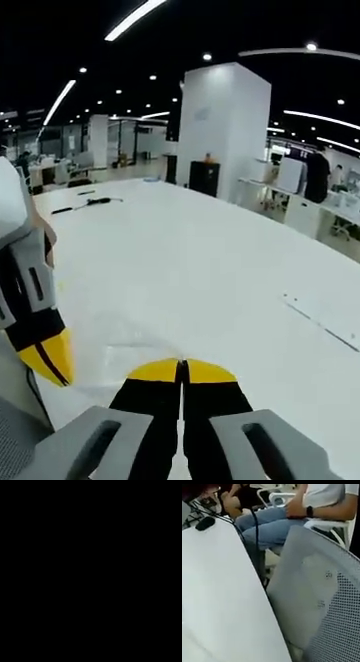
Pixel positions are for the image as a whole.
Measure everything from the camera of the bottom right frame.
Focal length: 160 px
Input: Please report the distance between the lens and the spot at pixel [345, 597]. Measure in metres. Just the number.
Output: 0.226
Input: Please report the distance between the lens and the spot at pixel [343, 508]. Measure in metres. Just the number.
Output: 0.769
Input: Please report the distance between the lens and the spot at pixel [298, 611]. Measure in metres. Just the number.
Output: 0.302
Input: Please report the distance between the lens and the spot at pixel [238, 566]. Measure in metres. Just the number.
Output: 0.446
Input: Please report the distance between the lens and the spot at pixel [311, 566]. Measure in metres. Just the number.
Output: 0.279
Input: Please report the distance between the lens and the spot at pixel [284, 574]. Measure in metres. Just the number.
Output: 0.335
Input: Please determine how far apart the spot at pixel [343, 508] and the spot at pixel [238, 566] are. Measure in metres. Just the number.
Output: 0.676
Input: Tell me if the spot at pixel [333, 636] is nearer to the camera than 0.3 m. Answer yes or no.
Output: Yes.
